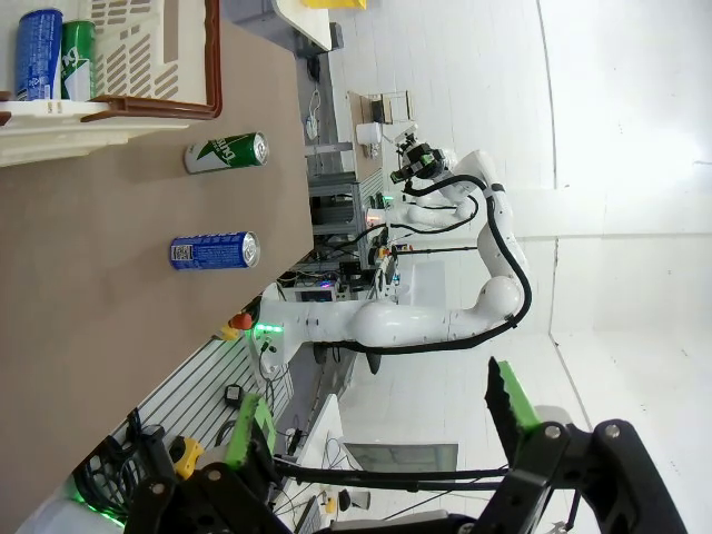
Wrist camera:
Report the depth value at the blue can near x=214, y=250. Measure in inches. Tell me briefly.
From the lens, the blue can near x=214, y=250 is about 21.6 inches away.
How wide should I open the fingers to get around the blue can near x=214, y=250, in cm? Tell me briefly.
The span of the blue can near x=214, y=250 from edge to edge is 4.8 centimetres.
